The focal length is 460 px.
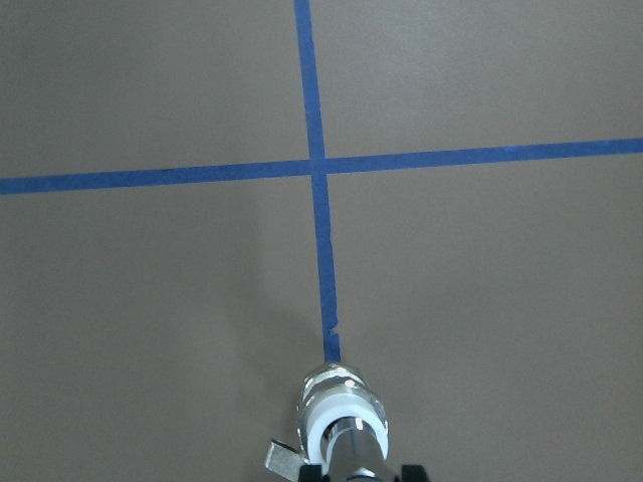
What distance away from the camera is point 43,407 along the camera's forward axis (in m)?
0.273

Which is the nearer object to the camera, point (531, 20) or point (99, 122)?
point (99, 122)

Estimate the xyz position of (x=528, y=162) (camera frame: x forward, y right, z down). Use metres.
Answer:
(0.302, 0.135, -0.050)

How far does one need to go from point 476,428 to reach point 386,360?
70 mm

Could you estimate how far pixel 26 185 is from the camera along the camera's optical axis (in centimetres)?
28.2

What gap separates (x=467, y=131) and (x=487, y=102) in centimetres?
2.4

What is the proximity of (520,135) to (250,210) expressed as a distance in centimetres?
18.2

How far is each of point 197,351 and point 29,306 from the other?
0.104m

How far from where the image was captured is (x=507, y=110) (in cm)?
30.3

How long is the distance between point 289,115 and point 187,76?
6.9 centimetres

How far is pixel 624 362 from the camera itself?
294mm

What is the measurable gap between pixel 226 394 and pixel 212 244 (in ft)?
0.299

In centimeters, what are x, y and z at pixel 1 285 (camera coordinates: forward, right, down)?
(27.7, -19.2, 2.8)

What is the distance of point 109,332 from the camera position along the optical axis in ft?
0.913

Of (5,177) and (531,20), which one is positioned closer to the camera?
(5,177)

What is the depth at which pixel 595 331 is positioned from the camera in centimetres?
29.5

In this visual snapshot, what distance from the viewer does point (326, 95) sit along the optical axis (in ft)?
0.976

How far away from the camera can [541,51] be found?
0.308 m

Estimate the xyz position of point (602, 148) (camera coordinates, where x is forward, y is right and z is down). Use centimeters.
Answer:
(30.5, 18.5, -6.0)

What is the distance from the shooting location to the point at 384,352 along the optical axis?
287mm
